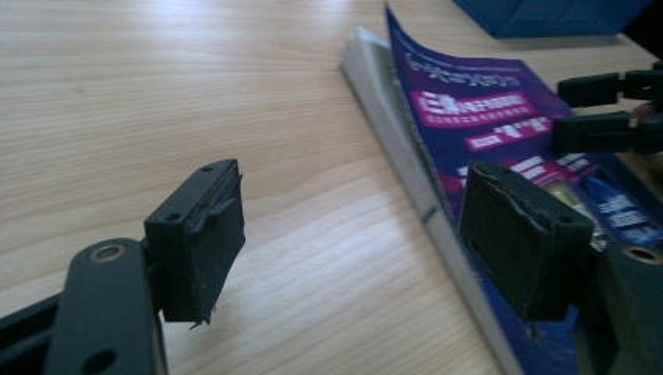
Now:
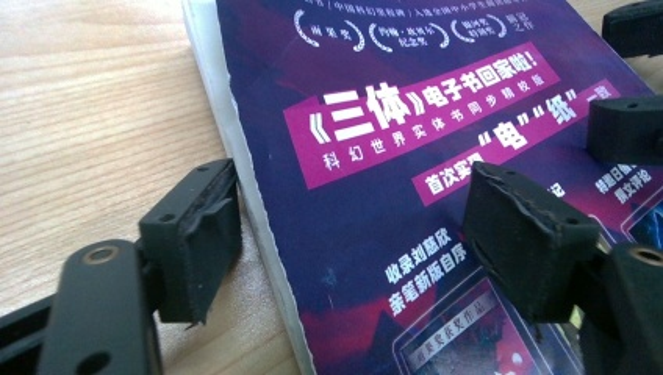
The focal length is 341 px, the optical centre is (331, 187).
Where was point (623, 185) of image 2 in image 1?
[571, 164]
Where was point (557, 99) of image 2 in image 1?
[535, 120]
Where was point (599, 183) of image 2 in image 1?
[558, 161]
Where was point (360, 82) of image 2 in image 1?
[436, 91]
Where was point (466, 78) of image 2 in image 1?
[486, 102]
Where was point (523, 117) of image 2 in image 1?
[517, 125]
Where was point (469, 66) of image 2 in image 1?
[487, 96]
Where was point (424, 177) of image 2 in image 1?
[470, 139]
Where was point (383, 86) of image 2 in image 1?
[447, 96]
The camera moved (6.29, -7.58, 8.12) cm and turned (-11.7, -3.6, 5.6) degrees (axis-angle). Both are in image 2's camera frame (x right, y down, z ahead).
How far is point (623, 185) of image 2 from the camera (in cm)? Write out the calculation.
In image 1: (571, 164)
Lens distortion: small
Corrected for the turn = (571, 164) rotated by (11.7, 3.6, -5.6) degrees = (609, 62)
Disparity in y = 62 - 185 = -123 px
Pixels from centre = 62 - 187 = -125 px
Depth = (focal length * move down - pixels from centre * move ahead) / disparity = (341 * (-7.58) - (-125) * 8.12) / (-123) = (-2584.78 - (-1015)) / (-123) = -1569.78 / (-123) = 12.8 cm
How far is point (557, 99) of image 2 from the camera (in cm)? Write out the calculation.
In image 1: (535, 120)
Lens distortion: small
Corrected for the turn = (535, 120) rotated by (11.7, 3.6, -5.6) degrees = (570, 15)
Disparity in y = 15 - 99 = -84 px
Pixels from centre = 15 - 187 = -172 px
Depth = (focal length * move down - pixels from centre * move ahead) / disparity = (341 * (-7.58) - (-172) * 8.12) / (-84) = (-2584.78 - (-1396.64)) / (-84) = -1188.14 / (-84) = 14.1 cm
